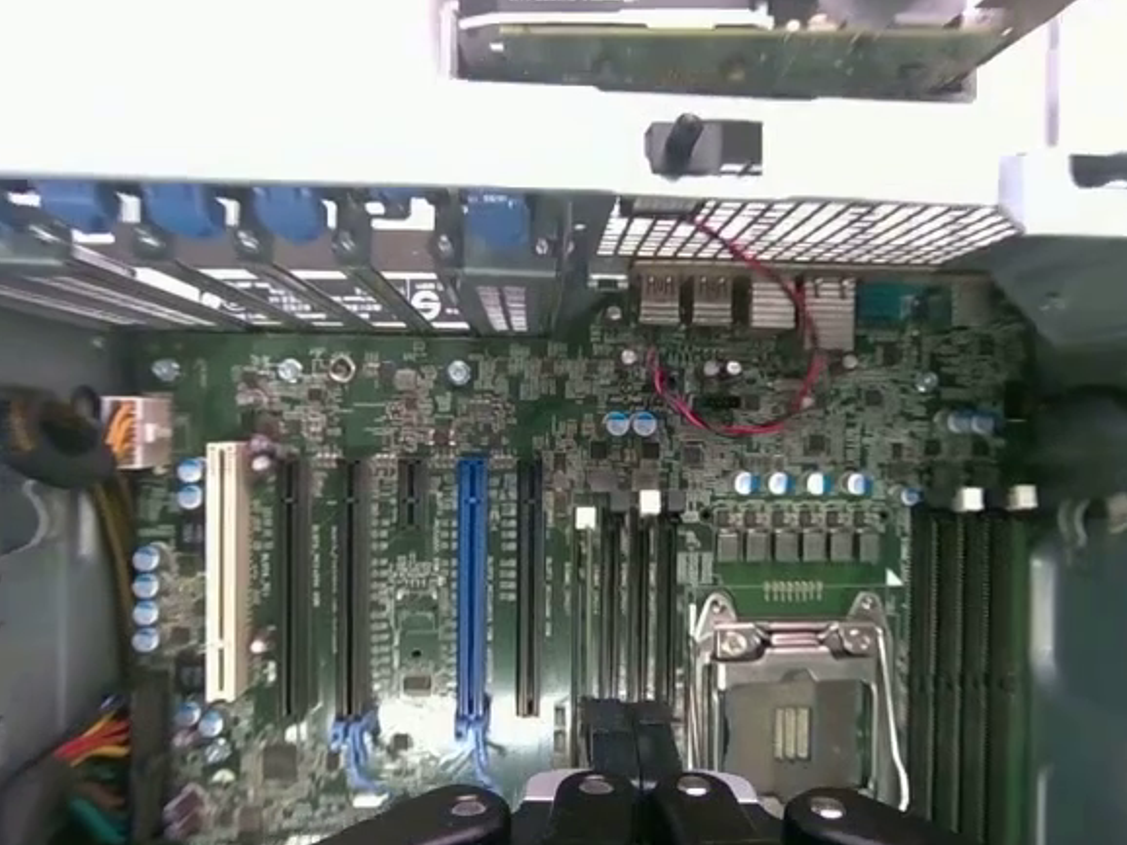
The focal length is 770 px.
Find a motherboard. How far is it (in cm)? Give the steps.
Position in the image: (418, 547)
Edge pixels: (135, 616), (940, 562)
Apparent size = √((940 - 135)² + (616 - 562)²) = 807 px
Physical size ≈ 28.5 cm
Distance from the camera = focal length × physical size / apparent size = 770 × 28.5 / 807 = 27.2 cm
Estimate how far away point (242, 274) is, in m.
0.173
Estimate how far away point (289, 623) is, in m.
0.263
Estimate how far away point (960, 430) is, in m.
0.279
